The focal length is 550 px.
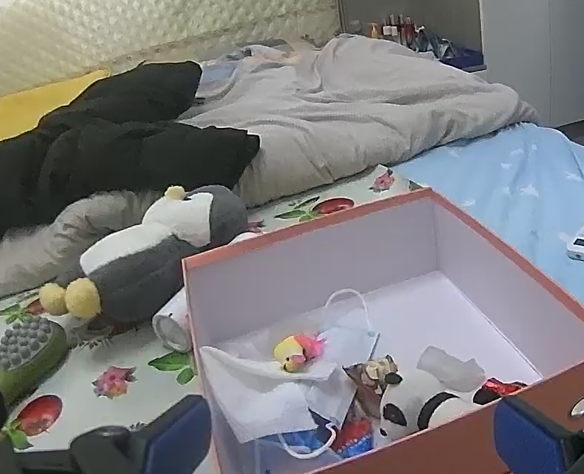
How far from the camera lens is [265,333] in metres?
0.651

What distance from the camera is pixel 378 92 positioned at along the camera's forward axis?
1.200 metres

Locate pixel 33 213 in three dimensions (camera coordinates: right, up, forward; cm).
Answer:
(-47.9, 4.9, 93.0)

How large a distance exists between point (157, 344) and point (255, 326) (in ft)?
0.434

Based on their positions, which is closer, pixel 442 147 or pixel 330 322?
pixel 330 322

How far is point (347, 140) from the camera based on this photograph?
3.290ft

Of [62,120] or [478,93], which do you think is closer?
[62,120]

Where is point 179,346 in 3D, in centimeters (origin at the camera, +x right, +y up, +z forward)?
(-14.0, -13.2, 65.1)

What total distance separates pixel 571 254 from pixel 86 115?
93.9 centimetres

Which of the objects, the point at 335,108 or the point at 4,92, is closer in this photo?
the point at 335,108

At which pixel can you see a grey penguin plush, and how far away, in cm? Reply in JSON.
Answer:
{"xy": [157, 253], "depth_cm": 69.6}

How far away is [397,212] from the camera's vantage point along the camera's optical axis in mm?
642

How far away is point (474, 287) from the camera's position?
0.597 meters

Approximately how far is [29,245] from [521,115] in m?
1.040

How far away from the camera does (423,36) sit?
2.118 metres

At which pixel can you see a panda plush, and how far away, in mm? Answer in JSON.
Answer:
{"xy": [418, 404], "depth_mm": 429}

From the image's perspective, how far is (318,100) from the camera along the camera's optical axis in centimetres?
119.7

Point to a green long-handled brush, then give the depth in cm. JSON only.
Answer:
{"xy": [29, 353], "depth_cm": 64.4}

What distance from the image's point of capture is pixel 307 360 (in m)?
0.491

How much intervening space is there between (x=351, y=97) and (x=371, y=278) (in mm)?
656

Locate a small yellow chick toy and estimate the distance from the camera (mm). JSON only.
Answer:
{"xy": [295, 350], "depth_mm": 482}
